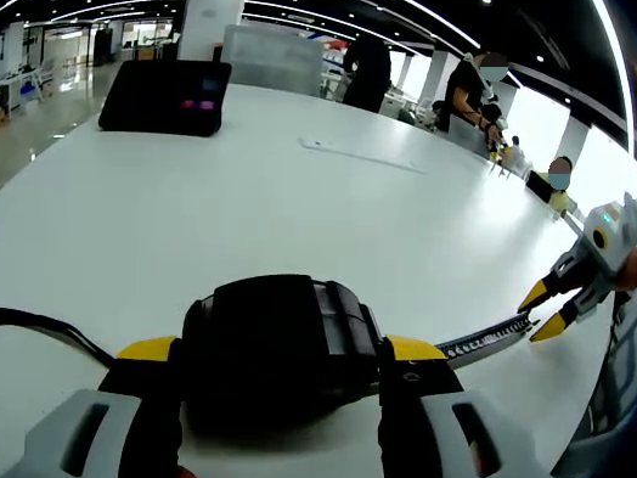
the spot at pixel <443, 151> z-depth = 34 in
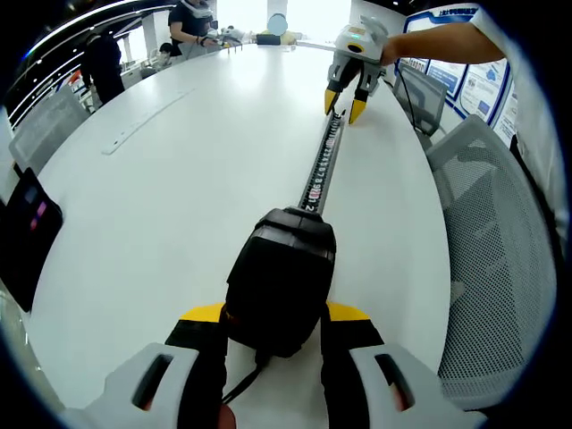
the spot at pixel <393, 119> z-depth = 14 in
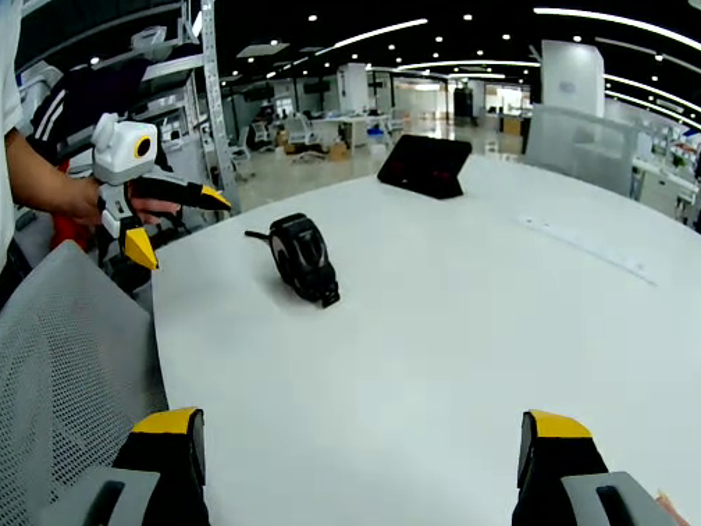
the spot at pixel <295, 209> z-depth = 23 in
